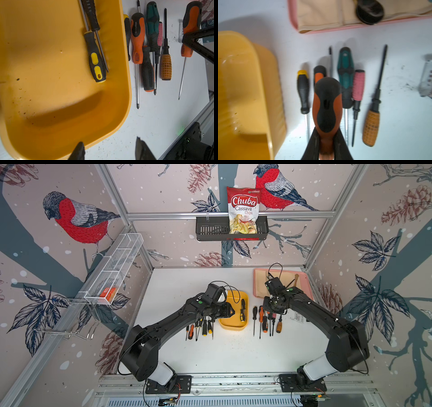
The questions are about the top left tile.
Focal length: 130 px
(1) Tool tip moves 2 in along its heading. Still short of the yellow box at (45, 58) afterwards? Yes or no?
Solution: Yes.
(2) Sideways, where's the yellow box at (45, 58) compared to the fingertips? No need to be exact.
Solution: 10 cm left.
